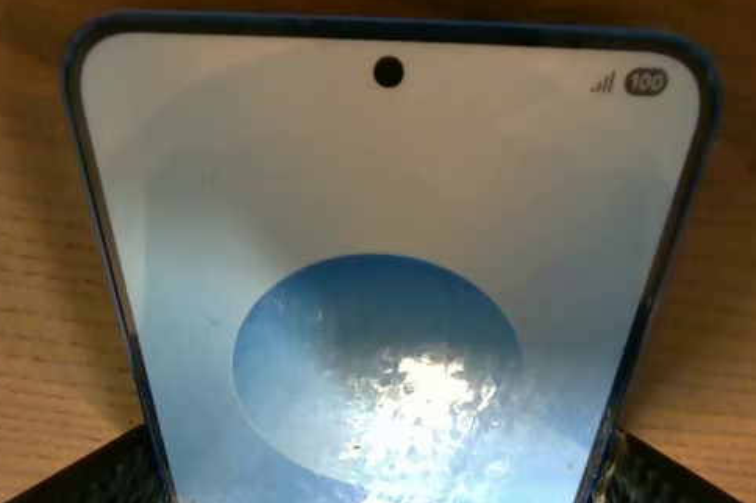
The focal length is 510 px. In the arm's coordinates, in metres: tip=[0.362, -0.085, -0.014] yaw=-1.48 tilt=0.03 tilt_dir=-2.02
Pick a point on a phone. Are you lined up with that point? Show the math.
Phone: pixel (392, 188)
Going straight down, the gripper lands at: (375, 453)
Error right in the picture ~ 0.002 m
Error up in the picture ~ 0.053 m
Picture right, in the arm's axes = (cos(yaw), sin(yaw)) = (cos(-1.48), sin(-1.48)) = (0.091, -0.996)
Picture up, in the arm's axes = (-sin(yaw), cos(yaw)) = (0.996, 0.091)
Move = error right * picture right + error up * picture up = 0.002 * (0.091, -0.996) + 0.053 * (0.996, 0.091) = (0.053, 0.003) m
Target = tip + move = (0.362, -0.085) + (0.053, 0.003) = (0.415, -0.082) m
Length of the move = sqrt(0.053**2 + 0.003**2) = 0.053 m
Lined up (within 0.02 m)? 0.053 >= 0.02, so no
